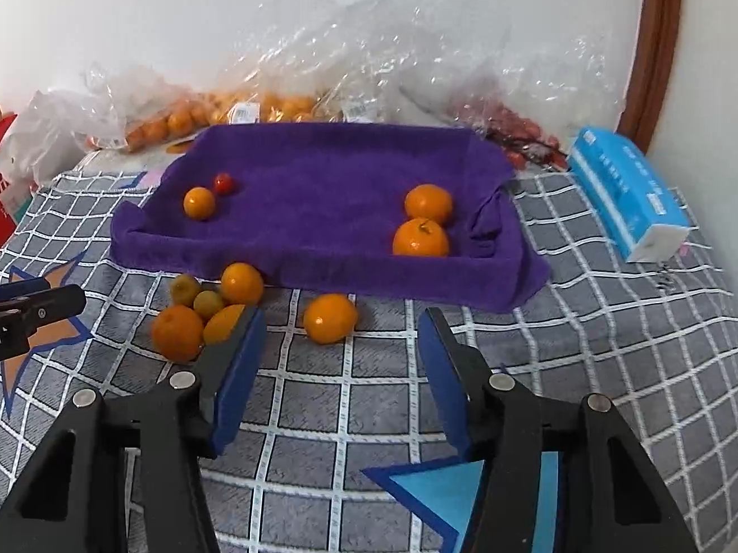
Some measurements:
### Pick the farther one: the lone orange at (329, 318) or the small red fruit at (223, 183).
The more distant is the small red fruit.

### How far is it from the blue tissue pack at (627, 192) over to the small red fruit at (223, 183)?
It's about 40.4 cm.

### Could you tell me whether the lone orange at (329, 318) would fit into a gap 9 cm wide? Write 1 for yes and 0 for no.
1

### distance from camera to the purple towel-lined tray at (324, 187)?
That's 35.3 cm.

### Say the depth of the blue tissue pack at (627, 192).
24.4 cm from the camera.

